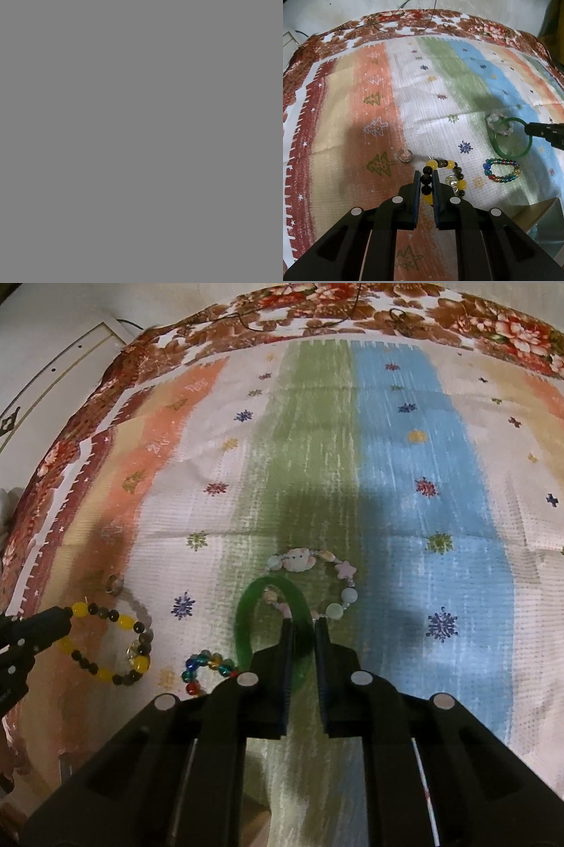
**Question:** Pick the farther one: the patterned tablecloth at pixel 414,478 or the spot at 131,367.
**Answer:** The spot at 131,367

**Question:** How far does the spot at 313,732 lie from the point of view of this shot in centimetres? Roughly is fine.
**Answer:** 15 centimeters

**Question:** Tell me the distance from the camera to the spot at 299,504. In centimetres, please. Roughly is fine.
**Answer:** 21 centimeters

